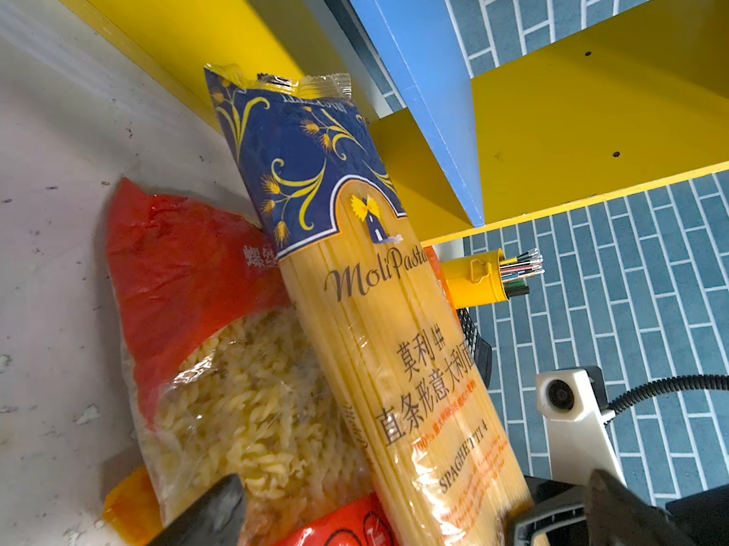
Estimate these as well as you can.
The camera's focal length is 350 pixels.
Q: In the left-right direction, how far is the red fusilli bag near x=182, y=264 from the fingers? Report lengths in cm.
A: 10.5 cm left
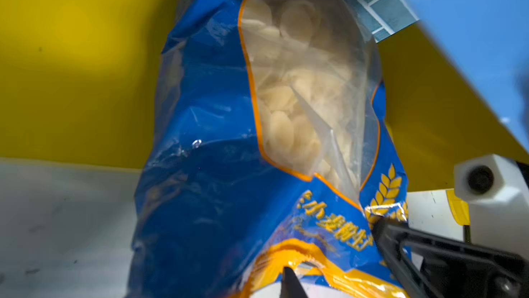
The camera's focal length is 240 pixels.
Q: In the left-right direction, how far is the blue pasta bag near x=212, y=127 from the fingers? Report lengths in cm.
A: 1.2 cm left
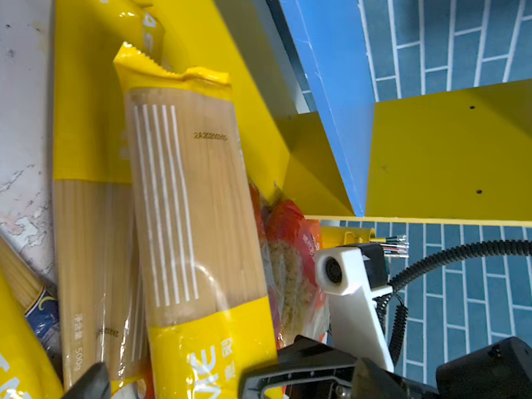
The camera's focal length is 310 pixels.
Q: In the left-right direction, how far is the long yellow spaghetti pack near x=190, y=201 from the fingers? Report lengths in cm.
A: 2.1 cm left
